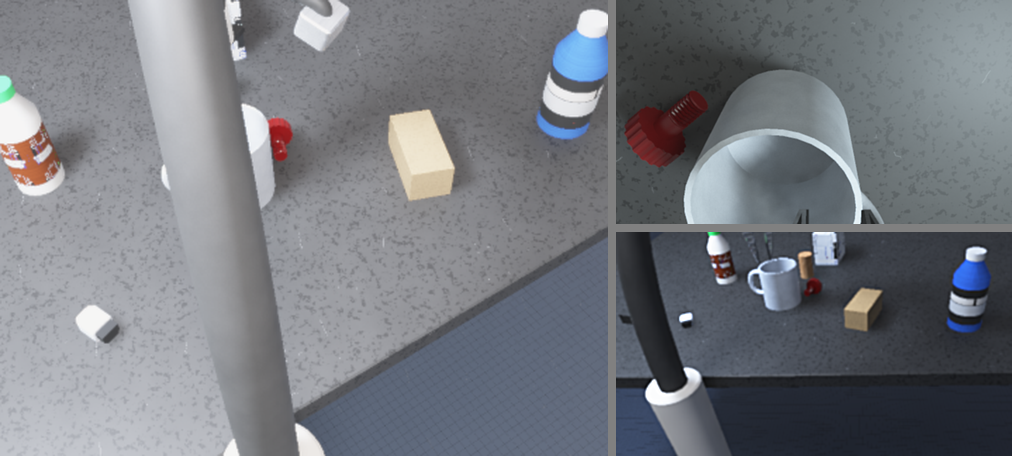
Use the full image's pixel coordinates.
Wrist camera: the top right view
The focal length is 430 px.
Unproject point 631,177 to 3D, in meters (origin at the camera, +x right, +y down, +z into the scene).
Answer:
(-0.130, 0.047, 0.308)

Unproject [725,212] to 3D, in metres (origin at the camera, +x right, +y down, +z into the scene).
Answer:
(-0.051, 0.058, 0.250)

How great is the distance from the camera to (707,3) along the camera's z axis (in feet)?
0.86

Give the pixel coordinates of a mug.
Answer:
(777, 174)

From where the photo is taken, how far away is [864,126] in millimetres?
293

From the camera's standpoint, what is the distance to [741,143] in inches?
11.54

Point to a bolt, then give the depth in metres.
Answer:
(664, 129), 0.264 metres

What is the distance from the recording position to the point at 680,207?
0.32 meters

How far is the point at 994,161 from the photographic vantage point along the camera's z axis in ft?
1.00

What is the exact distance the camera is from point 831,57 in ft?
0.90

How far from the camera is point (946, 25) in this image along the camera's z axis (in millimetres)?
267

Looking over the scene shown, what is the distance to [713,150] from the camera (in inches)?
7.81
